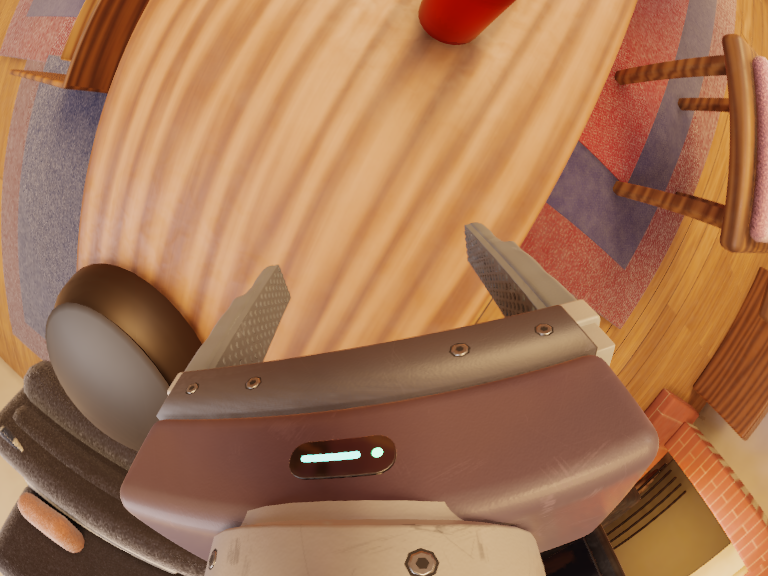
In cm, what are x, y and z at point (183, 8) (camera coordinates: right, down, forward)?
(-25.0, -34.8, 22.7)

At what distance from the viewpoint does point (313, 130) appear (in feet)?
1.029

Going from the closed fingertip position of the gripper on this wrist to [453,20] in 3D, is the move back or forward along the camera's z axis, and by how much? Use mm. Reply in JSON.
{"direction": "forward", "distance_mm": 34}

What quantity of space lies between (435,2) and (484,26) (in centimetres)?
5.6

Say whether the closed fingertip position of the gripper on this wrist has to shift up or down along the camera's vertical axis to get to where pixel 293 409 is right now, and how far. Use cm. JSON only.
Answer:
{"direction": "down", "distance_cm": 4.1}

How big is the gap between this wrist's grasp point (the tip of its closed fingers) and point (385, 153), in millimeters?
196

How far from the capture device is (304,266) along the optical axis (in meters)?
0.375

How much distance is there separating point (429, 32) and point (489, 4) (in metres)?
0.113

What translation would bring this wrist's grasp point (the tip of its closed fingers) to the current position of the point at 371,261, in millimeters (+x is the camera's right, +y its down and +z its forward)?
(-9, -16, 193)

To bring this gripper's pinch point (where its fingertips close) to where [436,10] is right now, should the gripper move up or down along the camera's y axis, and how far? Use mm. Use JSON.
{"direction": "up", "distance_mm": 249}

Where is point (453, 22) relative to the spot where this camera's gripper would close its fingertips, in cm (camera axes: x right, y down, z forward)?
(7.3, -23.8, 3.8)

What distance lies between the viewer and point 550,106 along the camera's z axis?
31.0 cm

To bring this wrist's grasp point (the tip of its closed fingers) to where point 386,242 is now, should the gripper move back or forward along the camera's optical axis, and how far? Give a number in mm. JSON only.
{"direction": "forward", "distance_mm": 185}

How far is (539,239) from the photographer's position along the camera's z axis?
0.835 metres

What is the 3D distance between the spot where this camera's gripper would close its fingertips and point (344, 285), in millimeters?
208

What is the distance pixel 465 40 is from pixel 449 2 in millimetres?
84

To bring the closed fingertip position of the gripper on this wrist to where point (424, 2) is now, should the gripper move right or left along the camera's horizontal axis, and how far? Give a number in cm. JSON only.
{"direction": "right", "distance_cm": 4.7}

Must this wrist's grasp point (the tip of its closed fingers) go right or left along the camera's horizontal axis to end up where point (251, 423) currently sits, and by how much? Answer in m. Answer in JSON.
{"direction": "left", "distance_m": 0.022}

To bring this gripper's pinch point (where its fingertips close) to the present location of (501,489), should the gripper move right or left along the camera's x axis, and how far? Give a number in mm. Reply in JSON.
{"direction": "right", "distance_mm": 23}

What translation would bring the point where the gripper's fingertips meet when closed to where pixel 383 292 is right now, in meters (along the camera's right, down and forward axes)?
(0.006, 0.021, 0.210)
